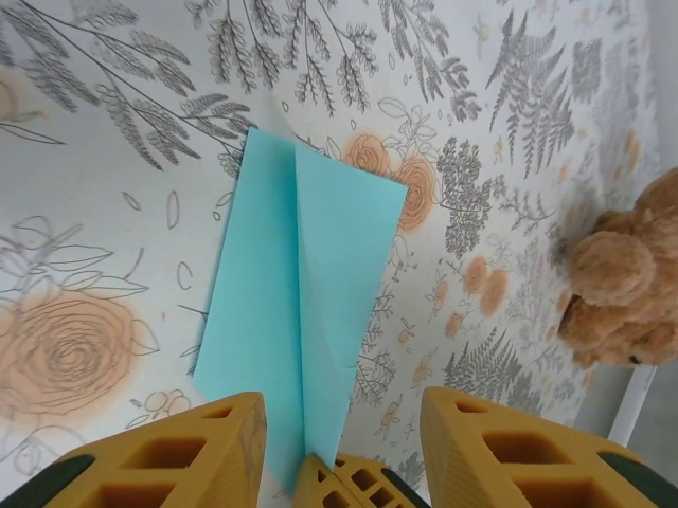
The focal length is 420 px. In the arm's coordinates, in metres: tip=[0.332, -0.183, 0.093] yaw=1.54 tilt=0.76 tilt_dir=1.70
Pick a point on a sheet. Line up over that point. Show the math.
Sheet: at (510, 110)
Going straight down, the gripper lands at: (183, 296)
Error right in the image ~ 0.232 m
Error up in the image ~ 0.061 m
Image right, in the arm's axes = (cos(yaw), sin(yaw)) = (cos(1.54), sin(1.54)) = (0.031, 1.000)
Image up, in the arm's axes = (-sin(yaw), cos(yaw)) = (-1.000, 0.031)
Move = error right * image right + error up * image up = 0.232 * (0.031, 1.000) + 0.061 * (-1.000, 0.031) = (-0.054, 0.234) m
Goal = tip + move = (0.332, -0.183) + (-0.054, 0.234) = (0.278, 0.051) m
Distance to move = sqrt((-0.054)**2 + 0.234**2) = 0.240 m
Lined up before moving (within 0.02 m)? 0.240 >= 0.02, so no
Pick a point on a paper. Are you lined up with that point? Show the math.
Paper: at (314, 219)
Going straight down, the gripper lands at: (183, 296)
Error right in the image ~ 0.059 m
Error up in the image ~ 0.019 m
Image right, in the arm's axes = (cos(yaw), sin(yaw)) = (cos(1.54), sin(1.54)) = (0.031, 1.000)
Image up, in the arm's axes = (-sin(yaw), cos(yaw)) = (-1.000, 0.031)
Move = error right * image right + error up * image up = 0.059 * (0.031, 1.000) + 0.019 * (-1.000, 0.031) = (-0.017, 0.060) m
Goal = tip + move = (0.332, -0.183) + (-0.017, 0.060) = (0.315, -0.123) m
Distance to move = sqrt((-0.017)**2 + 0.060**2) = 0.062 m
Lined up (within 0.02 m)? 0.062 >= 0.02, so no
